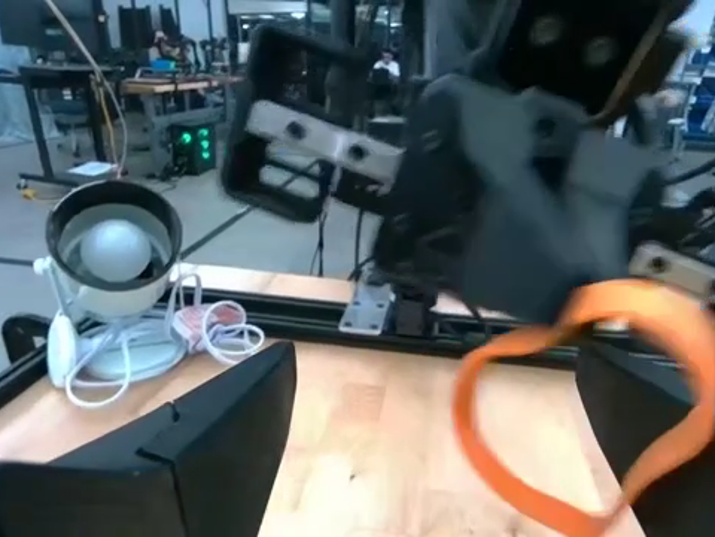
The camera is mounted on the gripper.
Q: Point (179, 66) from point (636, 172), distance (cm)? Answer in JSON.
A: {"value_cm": 545.5}
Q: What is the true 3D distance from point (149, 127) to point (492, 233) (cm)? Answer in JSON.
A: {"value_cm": 487.2}
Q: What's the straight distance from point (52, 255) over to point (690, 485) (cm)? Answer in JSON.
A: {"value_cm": 47.3}
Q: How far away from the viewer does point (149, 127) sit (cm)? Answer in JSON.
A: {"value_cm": 443.0}
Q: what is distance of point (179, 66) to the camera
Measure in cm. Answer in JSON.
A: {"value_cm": 487.7}
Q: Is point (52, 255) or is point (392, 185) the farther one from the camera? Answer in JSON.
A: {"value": "point (52, 255)"}
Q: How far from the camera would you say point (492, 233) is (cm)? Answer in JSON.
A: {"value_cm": 10.6}
